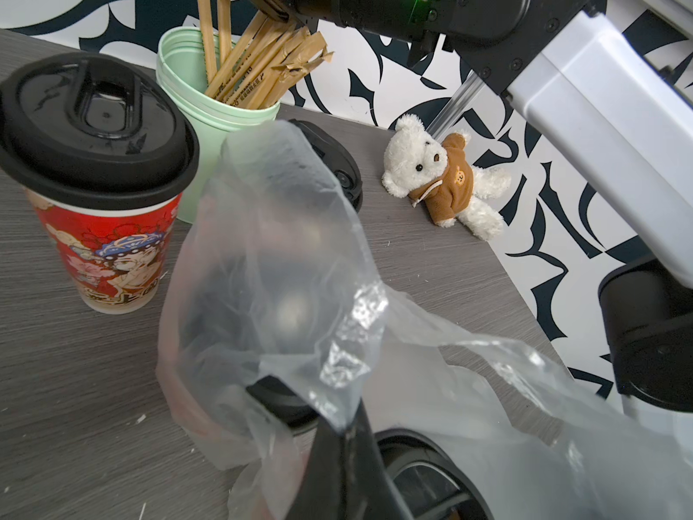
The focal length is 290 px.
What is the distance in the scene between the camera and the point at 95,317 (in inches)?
9.61

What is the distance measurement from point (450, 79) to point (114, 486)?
0.878 m

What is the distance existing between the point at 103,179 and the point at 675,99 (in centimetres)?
30.2

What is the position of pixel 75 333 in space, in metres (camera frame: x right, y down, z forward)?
(-0.222, 0.056, 0.232)

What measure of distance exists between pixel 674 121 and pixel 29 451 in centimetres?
43.7

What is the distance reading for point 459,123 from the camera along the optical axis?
0.808 metres

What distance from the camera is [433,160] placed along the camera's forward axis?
1.775ft

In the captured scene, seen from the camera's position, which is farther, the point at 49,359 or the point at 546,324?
the point at 546,324

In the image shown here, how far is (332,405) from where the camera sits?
0.252 ft

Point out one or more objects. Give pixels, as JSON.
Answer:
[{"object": "carrier bag", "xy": [273, 270]}, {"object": "mint-green cup", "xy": [180, 80]}]

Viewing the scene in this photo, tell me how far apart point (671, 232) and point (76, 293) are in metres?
0.441

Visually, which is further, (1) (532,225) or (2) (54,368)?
(1) (532,225)

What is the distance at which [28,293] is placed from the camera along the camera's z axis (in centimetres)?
22.8

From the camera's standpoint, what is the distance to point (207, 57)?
25.3cm

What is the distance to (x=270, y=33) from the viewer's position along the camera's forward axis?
23.5 cm

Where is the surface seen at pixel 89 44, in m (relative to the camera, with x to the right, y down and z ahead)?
(-0.365, -0.286, 0.392)

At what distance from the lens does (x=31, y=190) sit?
0.134 meters

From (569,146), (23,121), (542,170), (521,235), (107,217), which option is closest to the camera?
(23,121)
